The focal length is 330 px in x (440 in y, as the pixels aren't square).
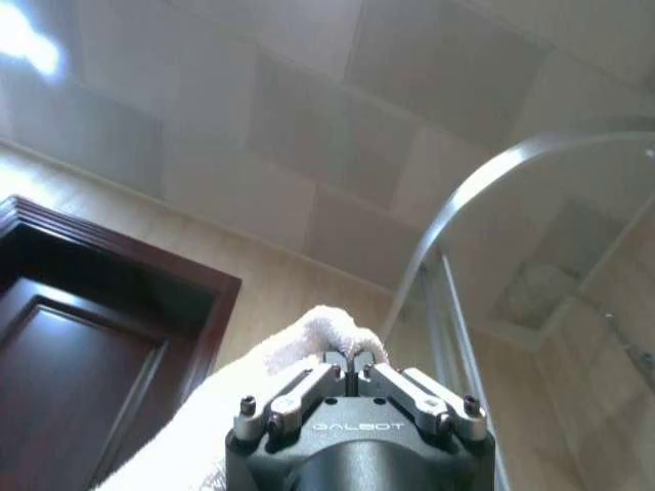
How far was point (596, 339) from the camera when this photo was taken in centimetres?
131.5

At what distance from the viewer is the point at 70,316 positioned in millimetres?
1091

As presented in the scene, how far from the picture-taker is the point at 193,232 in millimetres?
1349

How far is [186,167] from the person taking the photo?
1307mm

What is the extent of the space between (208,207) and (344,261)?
59.5 cm

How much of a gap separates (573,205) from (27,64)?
2040 millimetres

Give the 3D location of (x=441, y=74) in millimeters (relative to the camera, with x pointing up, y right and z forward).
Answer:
(446, 372, 1112)

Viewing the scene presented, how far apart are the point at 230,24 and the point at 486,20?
81.7cm

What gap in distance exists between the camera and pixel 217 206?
54.07 inches

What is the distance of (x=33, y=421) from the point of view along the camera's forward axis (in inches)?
34.98

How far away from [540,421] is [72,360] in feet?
5.471

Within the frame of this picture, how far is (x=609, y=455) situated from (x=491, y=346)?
0.473 meters

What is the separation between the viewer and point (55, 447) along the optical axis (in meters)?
0.869

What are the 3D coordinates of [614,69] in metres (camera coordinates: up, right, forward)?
(0.442, 0.918, 1.071)

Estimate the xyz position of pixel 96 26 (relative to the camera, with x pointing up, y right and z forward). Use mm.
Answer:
(567, -785, 1110)

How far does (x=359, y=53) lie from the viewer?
1.099 metres

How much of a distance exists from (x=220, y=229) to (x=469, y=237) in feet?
3.387

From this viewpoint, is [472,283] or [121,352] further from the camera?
[472,283]

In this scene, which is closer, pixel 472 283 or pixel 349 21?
pixel 349 21

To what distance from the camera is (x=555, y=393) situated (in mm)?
1420
